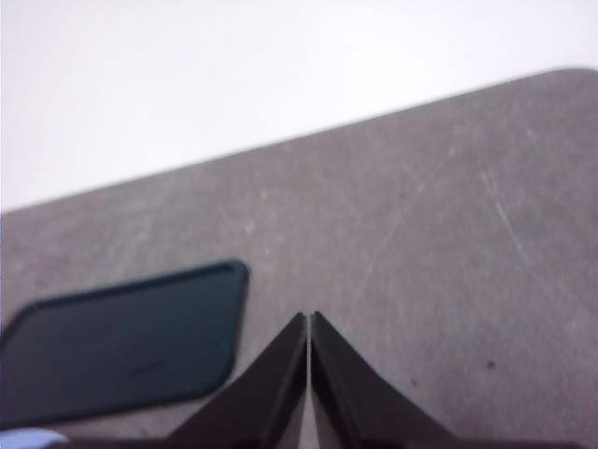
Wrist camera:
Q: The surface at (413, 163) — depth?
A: Approx. 57.0 centimeters.
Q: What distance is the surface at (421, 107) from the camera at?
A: Approx. 74.7 centimeters.
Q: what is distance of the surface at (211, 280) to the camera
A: Approx. 44.2 centimeters.
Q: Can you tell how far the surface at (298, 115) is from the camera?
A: Approx. 74.6 centimeters.
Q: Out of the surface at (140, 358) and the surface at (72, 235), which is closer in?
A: The surface at (140, 358).
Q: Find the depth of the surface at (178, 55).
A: Approx. 68.2 centimeters.
